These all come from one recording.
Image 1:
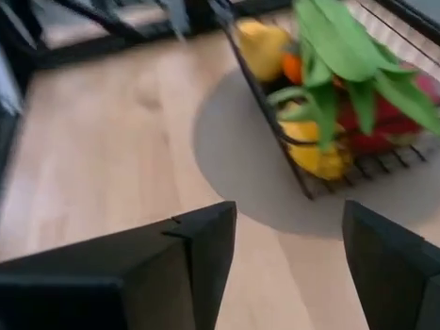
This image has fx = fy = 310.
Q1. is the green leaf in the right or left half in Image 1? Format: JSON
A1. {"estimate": "right"}

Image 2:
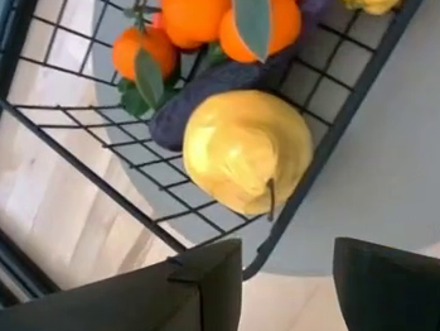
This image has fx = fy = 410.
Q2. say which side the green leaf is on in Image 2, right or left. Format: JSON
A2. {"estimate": "left"}

